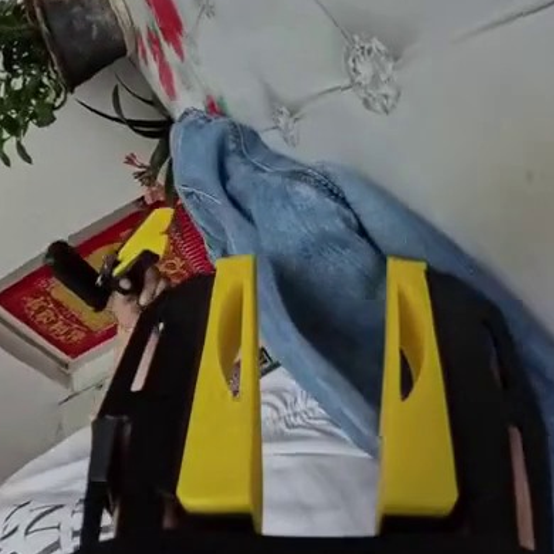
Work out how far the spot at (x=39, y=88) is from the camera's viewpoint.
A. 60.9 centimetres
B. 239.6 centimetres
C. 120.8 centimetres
A. 60.9 centimetres
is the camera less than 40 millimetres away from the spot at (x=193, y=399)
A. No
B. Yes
A. No
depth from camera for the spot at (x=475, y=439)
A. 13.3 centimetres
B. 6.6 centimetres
B. 6.6 centimetres
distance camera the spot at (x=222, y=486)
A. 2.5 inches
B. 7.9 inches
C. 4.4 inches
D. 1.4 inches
A. 2.5 inches
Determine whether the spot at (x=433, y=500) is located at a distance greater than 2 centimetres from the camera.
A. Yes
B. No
A. Yes
